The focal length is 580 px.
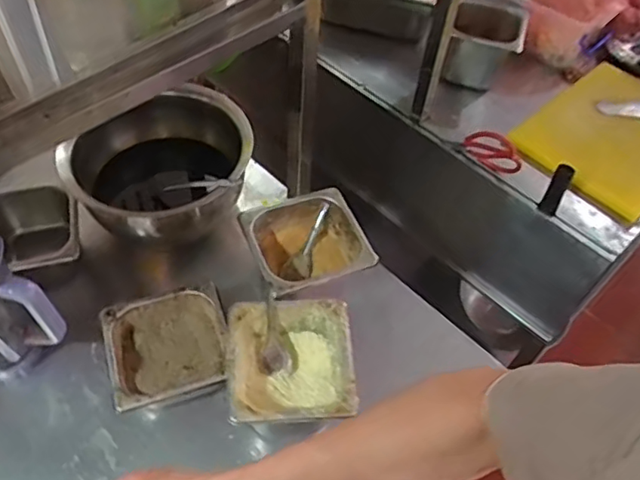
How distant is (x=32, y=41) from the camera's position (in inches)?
21.20

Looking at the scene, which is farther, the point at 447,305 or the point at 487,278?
the point at 447,305

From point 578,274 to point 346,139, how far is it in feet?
2.002

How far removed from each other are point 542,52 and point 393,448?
1.321 m

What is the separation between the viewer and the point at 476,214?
126.0cm

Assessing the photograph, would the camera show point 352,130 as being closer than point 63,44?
No

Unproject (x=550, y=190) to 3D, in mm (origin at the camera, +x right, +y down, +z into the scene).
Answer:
(450, -96, 1142)

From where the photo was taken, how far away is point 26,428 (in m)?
0.857

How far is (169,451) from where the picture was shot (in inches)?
32.72

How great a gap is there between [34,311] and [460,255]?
946mm

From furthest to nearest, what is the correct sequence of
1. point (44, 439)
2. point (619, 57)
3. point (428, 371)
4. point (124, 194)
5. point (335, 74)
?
point (619, 57) → point (335, 74) → point (124, 194) → point (428, 371) → point (44, 439)

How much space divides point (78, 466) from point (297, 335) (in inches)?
14.01

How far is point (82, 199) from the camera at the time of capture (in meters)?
0.918

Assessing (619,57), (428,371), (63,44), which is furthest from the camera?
(619,57)

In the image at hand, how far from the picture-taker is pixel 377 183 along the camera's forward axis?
143.7cm

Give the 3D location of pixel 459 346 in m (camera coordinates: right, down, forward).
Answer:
(0.223, 0.170, 0.935)

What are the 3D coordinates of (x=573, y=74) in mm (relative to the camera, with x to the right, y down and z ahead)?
(632, -414, 1462)

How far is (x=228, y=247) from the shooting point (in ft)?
3.650

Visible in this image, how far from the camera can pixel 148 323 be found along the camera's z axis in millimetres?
876

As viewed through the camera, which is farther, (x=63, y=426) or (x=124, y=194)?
(x=124, y=194)

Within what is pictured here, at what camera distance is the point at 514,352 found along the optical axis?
1.656 m

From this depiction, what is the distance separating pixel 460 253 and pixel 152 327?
77.6cm

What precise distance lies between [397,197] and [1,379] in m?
0.928
